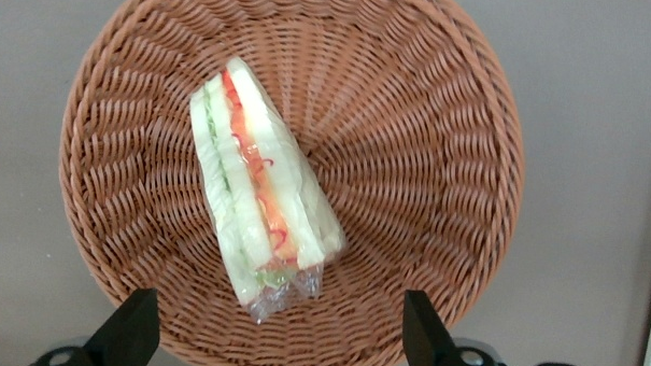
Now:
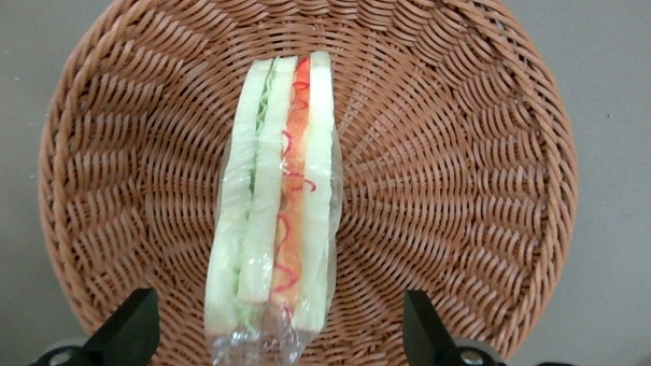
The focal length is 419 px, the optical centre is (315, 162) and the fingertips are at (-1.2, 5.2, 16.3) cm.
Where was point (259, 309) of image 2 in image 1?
[270, 269]
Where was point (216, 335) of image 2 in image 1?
[250, 302]
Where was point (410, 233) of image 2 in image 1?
[392, 187]
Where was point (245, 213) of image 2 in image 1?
[231, 208]
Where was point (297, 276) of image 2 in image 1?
[285, 230]
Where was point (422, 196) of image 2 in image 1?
[395, 151]
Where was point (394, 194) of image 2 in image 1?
[370, 155]
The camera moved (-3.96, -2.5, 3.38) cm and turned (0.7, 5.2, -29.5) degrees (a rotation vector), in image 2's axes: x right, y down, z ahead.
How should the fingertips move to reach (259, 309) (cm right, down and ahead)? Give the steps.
Same point in image 1: (270, 269)
Lens distortion: small
Without the rotation = (270, 269) rotated by (-0.7, -5.2, 29.5) degrees = (183, 230)
Shift in y = 230 - 309 = -79 px
Pixels from centre = 230 - 162 = 68 px
Depth = (focal length * move down - pixels from centre * move ahead) / shift = (419 * (-2.5) - 68 * 3.38) / (-79) = (-1047.5 - 229.84) / (-79) = -1277.34 / (-79) = 16.2 cm
Right of the camera = (x - centre x) * depth / focal length = (259 - 315) * 16.2 / 419 = -2.2 cm
Down from the camera = (y - centre y) * depth / focal length = (309 - 162) * 16.2 / 419 = 5.7 cm
From the fingertips = (right, down, depth) - fingertips = (-2.2, 5.7, 16.2) - (-1.2, 5.2, 16.3) = (-1.0, 0.5, -0.1) cm
Between the fingers? yes
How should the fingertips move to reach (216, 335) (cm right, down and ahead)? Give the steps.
Same point in image 1: (250, 302)
Lens distortion: small
Without the rotation = (250, 302) rotated by (-0.7, -5.2, 29.5) degrees = (148, 250)
Shift in y = 250 - 335 = -85 px
Pixels from centre = 250 - 162 = 88 px
Depth = (focal length * move down - pixels from centre * move ahead) / shift = (419 * (-2.5) - 88 * 3.38) / (-85) = (-1047.5 - 297.44) / (-85) = -1344.94 / (-85) = 15.8 cm
Right of the camera = (x - centre x) * depth / focal length = (216 - 315) * 15.8 / 419 = -3.7 cm
Down from the camera = (y - centre y) * depth / focal length = (335 - 162) * 15.8 / 419 = 6.5 cm
From the fingertips = (right, down, depth) - fingertips = (-3.7, 6.5, 15.8) - (-1.2, 5.2, 16.3) = (-2.5, 1.3, -0.5) cm
Between the fingers? maybe
